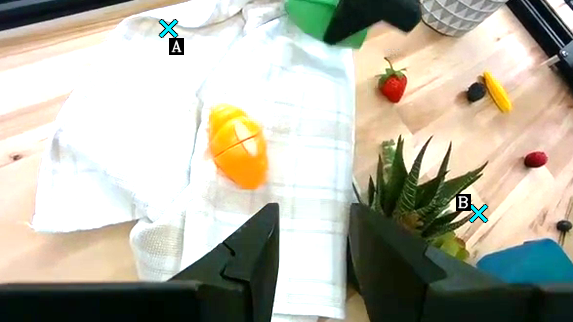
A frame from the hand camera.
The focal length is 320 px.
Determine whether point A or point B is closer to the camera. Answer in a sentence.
It's point A.

